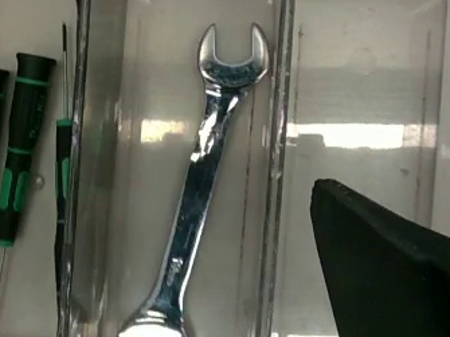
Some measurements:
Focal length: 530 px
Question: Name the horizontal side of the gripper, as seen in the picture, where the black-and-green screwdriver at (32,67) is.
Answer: left

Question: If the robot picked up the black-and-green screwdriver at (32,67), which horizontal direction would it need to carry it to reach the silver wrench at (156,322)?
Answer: right

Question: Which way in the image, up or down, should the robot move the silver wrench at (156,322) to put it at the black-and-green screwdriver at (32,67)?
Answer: up

